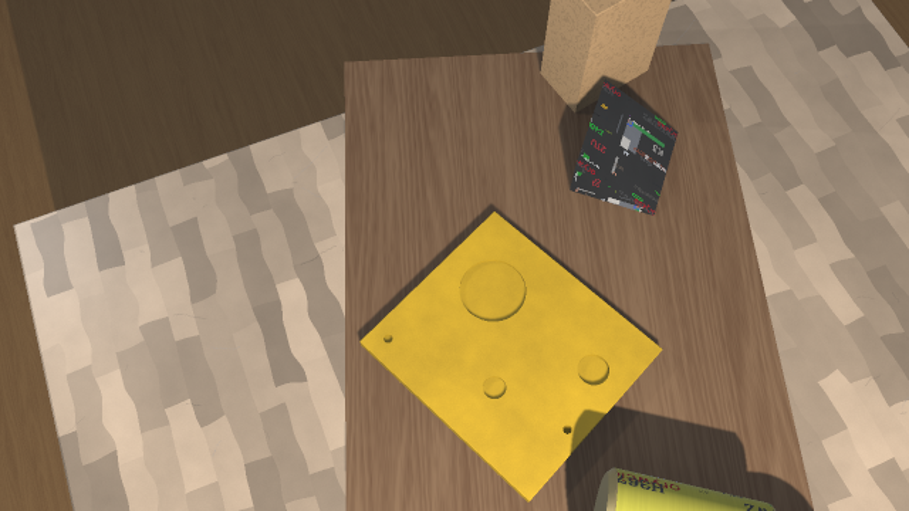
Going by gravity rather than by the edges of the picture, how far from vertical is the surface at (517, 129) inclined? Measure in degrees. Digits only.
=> 90
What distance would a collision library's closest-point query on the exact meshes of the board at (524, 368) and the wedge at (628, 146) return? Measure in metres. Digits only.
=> 0.06
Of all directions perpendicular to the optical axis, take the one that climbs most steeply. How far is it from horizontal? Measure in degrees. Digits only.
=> 24
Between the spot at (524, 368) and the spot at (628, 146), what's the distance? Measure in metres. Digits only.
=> 0.21
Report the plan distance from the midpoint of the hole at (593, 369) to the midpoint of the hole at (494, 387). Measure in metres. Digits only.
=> 0.07
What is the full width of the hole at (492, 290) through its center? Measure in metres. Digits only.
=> 0.05
